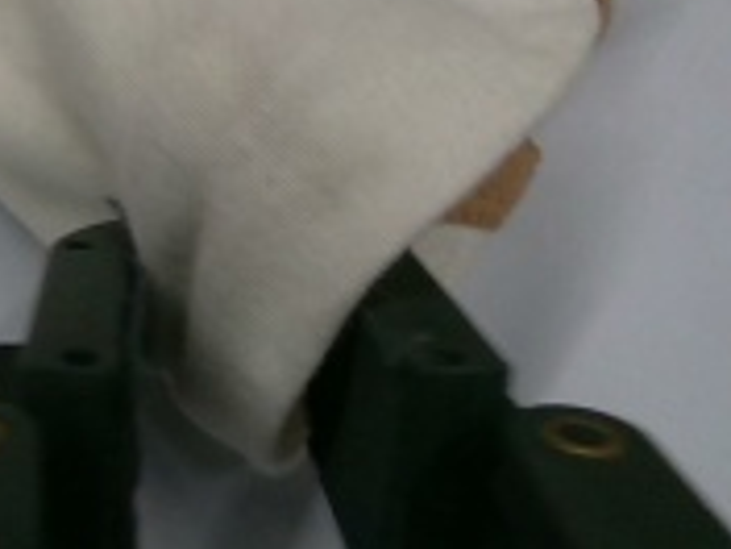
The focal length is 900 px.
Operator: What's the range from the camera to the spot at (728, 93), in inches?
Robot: about 5.8 in
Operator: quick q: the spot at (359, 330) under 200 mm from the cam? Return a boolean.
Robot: true
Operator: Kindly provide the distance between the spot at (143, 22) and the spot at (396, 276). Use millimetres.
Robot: about 39 mm
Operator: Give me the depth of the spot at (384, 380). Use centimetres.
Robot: about 7.9 cm
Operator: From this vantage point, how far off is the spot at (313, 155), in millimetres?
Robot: about 93 mm
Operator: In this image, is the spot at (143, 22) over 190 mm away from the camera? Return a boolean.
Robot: false
